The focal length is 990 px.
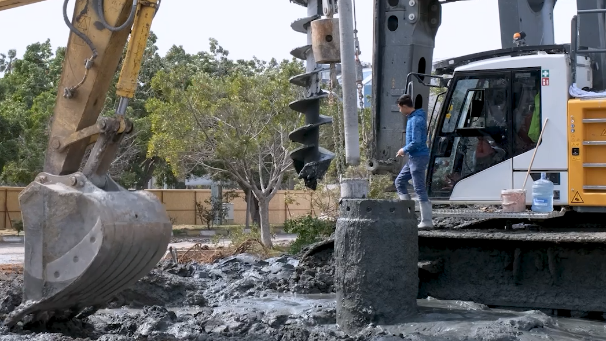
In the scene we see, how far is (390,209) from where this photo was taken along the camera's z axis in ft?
29.2

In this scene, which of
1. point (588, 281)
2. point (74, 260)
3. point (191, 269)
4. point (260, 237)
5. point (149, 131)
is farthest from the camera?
point (149, 131)

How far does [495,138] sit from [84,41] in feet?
15.0

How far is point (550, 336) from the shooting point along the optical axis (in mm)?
8908

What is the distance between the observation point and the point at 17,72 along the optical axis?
4416 centimetres

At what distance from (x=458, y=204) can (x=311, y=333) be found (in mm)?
3152

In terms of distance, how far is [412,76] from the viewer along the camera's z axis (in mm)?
11573

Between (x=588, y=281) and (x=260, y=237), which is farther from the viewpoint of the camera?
(x=260, y=237)

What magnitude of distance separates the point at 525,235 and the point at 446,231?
94 cm

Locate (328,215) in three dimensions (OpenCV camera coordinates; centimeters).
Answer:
(57, 102, 2270)

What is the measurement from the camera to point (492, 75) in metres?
10.8

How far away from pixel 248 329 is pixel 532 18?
17.5 feet

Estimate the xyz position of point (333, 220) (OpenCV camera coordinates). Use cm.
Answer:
(60, 99, 1972)

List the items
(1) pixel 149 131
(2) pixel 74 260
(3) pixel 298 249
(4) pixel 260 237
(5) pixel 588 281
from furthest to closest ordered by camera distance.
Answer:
(1) pixel 149 131 → (4) pixel 260 237 → (3) pixel 298 249 → (5) pixel 588 281 → (2) pixel 74 260

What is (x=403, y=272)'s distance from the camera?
8941 mm

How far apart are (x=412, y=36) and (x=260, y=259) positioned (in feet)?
17.1

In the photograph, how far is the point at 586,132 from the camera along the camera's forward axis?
409 inches

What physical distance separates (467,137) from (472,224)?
3.62ft

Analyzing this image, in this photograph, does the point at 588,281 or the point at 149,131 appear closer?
the point at 588,281

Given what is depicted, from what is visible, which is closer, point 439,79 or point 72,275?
point 72,275

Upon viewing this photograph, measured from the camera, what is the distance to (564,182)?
34.5 ft

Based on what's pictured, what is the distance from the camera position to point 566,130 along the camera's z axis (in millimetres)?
10451

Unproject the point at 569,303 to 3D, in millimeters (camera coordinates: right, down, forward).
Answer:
(2705, 1351, 10456)
